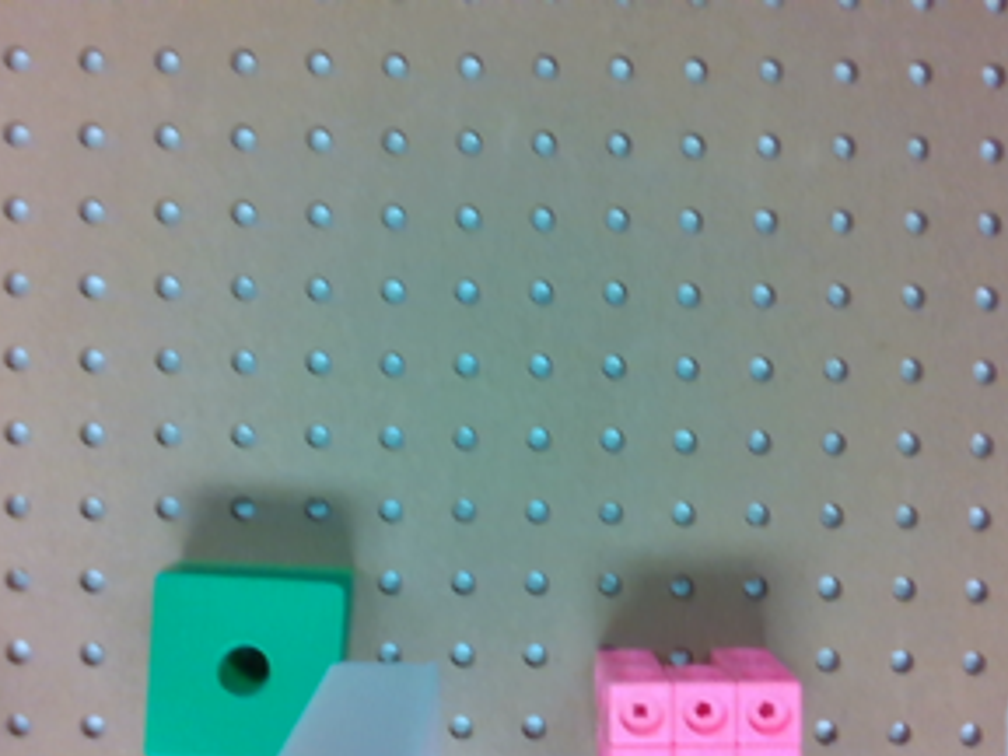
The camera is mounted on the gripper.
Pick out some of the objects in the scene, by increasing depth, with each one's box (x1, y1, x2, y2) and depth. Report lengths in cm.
pink plastic block: [595, 658, 672, 746], 33.2 cm
pink plastic block: [665, 665, 735, 746], 33.2 cm
pink plastic block: [710, 648, 802, 746], 33.2 cm

